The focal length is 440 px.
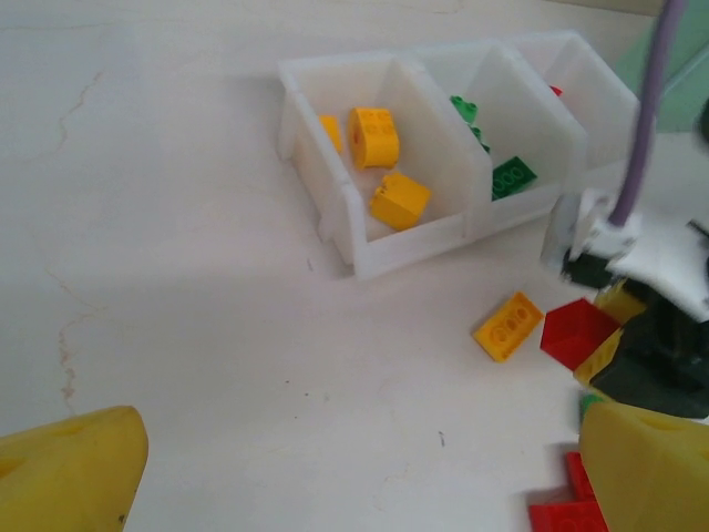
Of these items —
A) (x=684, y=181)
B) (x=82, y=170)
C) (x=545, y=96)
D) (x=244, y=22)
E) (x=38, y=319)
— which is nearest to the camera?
(x=38, y=319)

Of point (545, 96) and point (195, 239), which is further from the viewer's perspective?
point (545, 96)

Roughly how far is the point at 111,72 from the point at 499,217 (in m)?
0.372

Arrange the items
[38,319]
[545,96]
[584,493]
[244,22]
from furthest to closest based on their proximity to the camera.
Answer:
1. [244,22]
2. [545,96]
3. [584,493]
4. [38,319]

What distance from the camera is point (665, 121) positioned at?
546 mm

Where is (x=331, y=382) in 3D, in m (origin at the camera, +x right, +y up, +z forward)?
(-0.017, -0.084, 0.314)

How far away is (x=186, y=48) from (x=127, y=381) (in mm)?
328

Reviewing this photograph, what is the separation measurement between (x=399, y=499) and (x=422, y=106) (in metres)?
0.303

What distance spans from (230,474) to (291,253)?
0.165 metres

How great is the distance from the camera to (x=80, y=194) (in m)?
0.332

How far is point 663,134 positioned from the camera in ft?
1.860

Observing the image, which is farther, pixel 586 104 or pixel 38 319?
pixel 586 104

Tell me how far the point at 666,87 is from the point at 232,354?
1.812ft

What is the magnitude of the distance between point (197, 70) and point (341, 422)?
351 mm

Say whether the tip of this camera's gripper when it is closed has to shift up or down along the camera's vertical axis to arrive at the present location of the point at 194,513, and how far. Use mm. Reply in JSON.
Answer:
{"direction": "down", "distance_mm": 113}

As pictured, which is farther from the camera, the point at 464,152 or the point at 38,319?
the point at 464,152

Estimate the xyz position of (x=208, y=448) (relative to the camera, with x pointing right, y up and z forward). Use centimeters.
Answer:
(-9.3, -11.6, 27.6)

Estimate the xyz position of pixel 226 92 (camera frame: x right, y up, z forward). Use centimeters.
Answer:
(-12.3, 16.6, 41.6)

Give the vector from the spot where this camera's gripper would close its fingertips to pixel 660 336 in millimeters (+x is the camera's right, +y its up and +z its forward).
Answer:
(157, -2, 130)

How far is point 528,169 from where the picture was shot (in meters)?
0.432

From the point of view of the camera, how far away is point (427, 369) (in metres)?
0.336

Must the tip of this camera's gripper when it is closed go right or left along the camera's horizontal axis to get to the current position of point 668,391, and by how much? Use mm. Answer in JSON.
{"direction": "right", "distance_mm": 167}

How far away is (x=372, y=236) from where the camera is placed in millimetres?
379

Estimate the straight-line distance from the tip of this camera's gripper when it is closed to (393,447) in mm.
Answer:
231

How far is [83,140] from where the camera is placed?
1.162 ft

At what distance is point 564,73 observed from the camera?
19.83 inches

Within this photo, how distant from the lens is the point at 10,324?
0.280 meters
